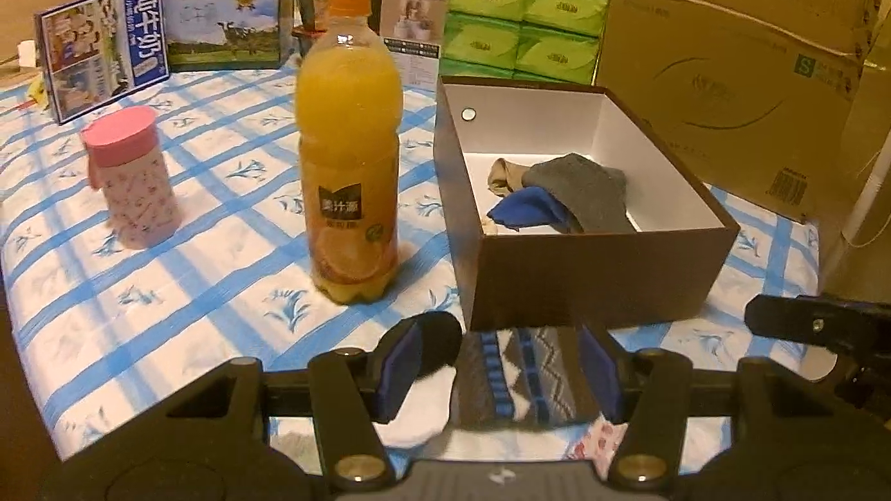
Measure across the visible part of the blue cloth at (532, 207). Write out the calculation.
Physical size ~ 8.4 cm
Edges: (494, 206), (567, 209)
Apparent size = sqrt((567 - 494)**2 + (209 - 206)**2) = 73 px
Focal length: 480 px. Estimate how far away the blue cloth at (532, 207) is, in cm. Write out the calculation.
Depth = focal length * physical size / apparent size = 480 * 8.4 / 73 = 55.2 cm
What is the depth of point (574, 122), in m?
0.688
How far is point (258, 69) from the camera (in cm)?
87.7
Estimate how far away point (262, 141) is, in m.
0.641
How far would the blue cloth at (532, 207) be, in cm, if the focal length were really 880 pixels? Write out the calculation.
Depth = focal length * physical size / apparent size = 880 * 8.4 / 73 = 101.3 cm
